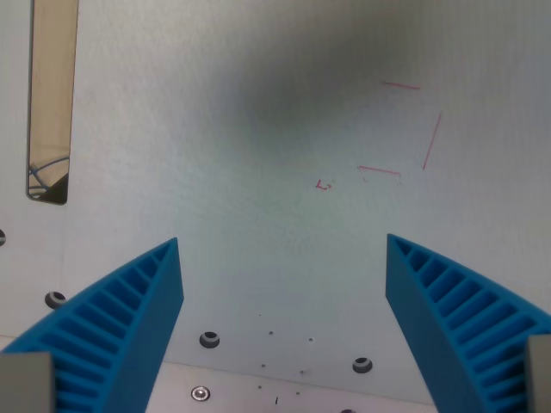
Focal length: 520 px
**Question:** how far away is the white board at pixel (258, 129) from the camera in this shot
Report lengths in inches. Round it. Use a full sentence.
**Answer:** The picture puts the white board at pixel (258, 129) at a depth of 15 in.

**Question:** Depth ordering question: the point at (237, 390) in front of the point at (53, 200) relative to the camera?
**Answer:** No.

**Question:** camera to the point at (325, 41) distance pls
Report lengths in inches. Round it. Use a full sentence.
**Answer:** The picture puts the point at (325, 41) at a depth of 14 in.

**Question:** At what distance from the camera does the point at (349, 228) appear? Report lengths in inches. Round it. Tell me briefly.
**Answer:** The depth of the point at (349, 228) is 17 in.

**Question:** Find the depth of the point at (89, 64). Report lengths in inches. Round it. Tell me briefly.
**Answer:** The point at (89, 64) sits 15 in from the camera.

**Question:** Distance, the point at (460, 182) to the white board at pixel (258, 129)? Report lengths in inches. Round it. Use a full sentence.
**Answer:** The distance separating the point at (460, 182) and the white board at pixel (258, 129) is roughly 6 in.

**Question:** How far is the point at (142, 15) from where the picture was taken? Report lengths in inches. Round it. Use a full sentence.
**Answer:** Looking through the camera, the point at (142, 15) is about 14 in away.

**Question:** What is the depth value of the point at (460, 182)? Report lengths in inches. Round it. Use a full sentence.
**Answer:** From the viewpoint of this photo, the point at (460, 182) is 16 in away.

